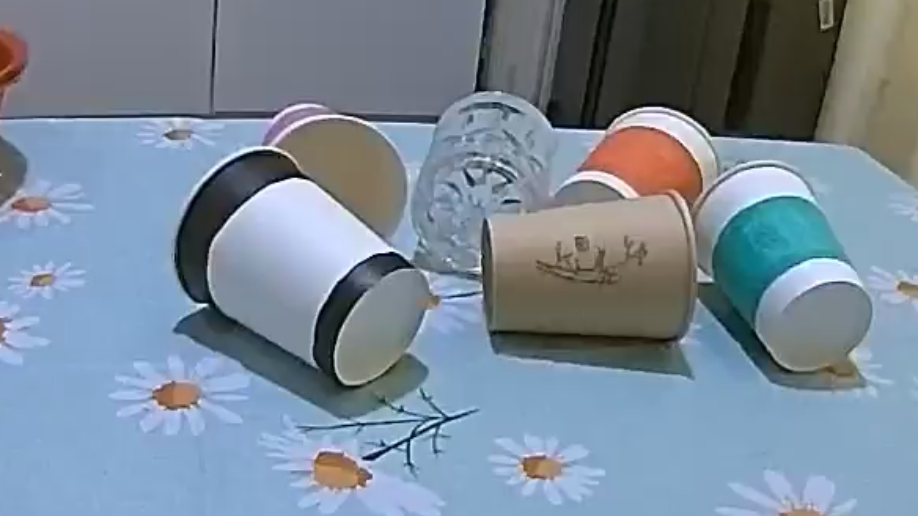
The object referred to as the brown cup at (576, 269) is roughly 9.2 cm long.
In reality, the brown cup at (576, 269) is 5.8 cm wide.
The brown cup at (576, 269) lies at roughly 41.5 cm from the camera.
